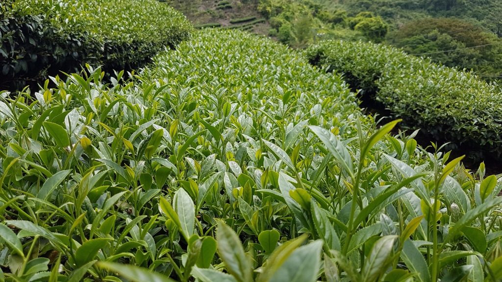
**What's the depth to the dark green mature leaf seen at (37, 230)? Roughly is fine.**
42 cm.

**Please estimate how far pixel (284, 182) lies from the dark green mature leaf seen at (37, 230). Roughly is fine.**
30 cm.

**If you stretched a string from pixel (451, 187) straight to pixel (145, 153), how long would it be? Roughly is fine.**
40 cm.

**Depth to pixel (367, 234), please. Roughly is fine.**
42 cm.

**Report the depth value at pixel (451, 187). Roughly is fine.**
46 cm.

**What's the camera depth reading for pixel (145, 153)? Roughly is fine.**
47 cm.

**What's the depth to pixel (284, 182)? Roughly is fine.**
44 cm.

